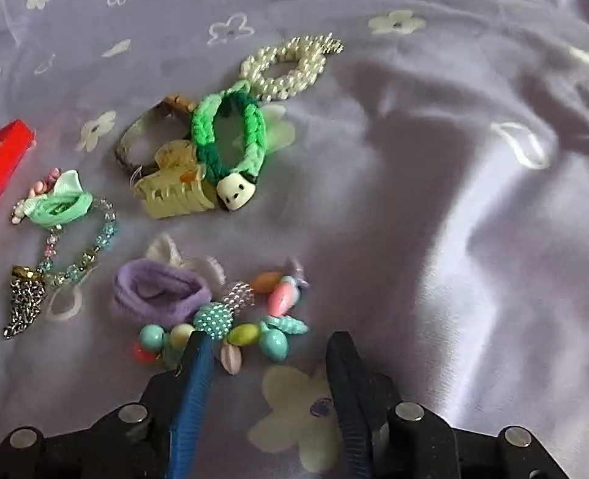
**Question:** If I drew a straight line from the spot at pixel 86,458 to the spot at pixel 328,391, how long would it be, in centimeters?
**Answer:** 7.1 centimeters.

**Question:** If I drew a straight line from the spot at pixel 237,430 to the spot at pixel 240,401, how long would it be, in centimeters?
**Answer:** 1.0 centimeters.

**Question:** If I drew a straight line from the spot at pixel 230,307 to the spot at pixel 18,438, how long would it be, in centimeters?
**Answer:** 8.5 centimeters.

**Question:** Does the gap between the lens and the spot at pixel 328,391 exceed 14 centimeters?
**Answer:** No.

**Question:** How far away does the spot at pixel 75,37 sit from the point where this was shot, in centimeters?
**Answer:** 38.8 centimeters.

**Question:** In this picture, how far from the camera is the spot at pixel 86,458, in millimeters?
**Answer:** 58 millimeters.

